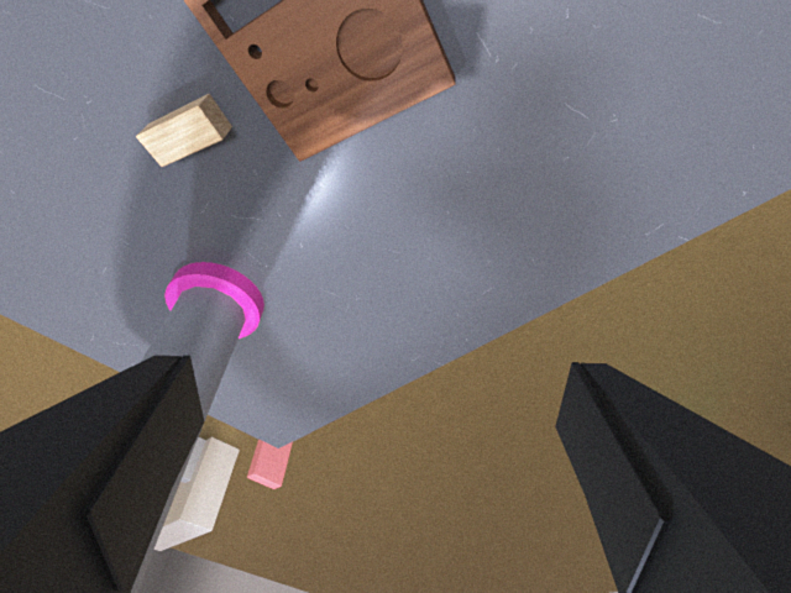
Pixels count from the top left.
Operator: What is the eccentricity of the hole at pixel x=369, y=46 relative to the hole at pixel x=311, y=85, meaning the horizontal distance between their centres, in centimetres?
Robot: 4.5 cm
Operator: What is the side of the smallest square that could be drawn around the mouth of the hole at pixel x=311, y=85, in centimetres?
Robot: 0.9 cm
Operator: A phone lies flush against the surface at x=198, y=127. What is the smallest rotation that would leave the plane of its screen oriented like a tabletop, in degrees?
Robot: 0°
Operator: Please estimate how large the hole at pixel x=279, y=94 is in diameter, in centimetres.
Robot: 1.8 cm
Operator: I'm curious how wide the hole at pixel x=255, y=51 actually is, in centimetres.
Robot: 0.9 cm
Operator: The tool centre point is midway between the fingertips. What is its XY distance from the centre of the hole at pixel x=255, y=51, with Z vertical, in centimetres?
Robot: 10.7 cm
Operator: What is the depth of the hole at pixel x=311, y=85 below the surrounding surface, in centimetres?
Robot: 0.8 cm
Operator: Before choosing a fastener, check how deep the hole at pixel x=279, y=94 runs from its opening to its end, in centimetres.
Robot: 0.8 cm
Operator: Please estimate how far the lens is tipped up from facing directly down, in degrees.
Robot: 45°
